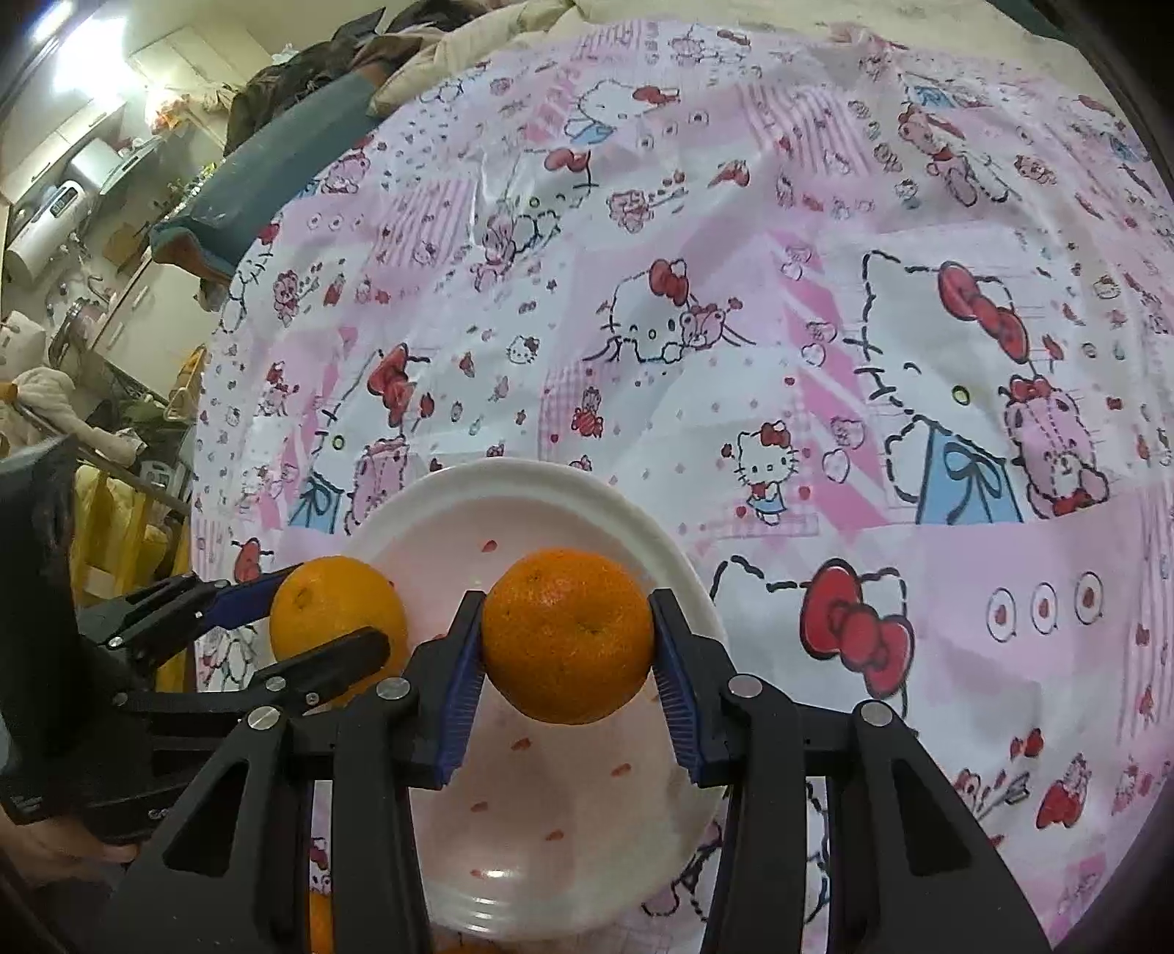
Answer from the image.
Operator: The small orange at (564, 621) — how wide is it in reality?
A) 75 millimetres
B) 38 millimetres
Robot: B
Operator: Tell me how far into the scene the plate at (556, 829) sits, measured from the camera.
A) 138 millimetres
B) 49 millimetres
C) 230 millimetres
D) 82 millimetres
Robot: A
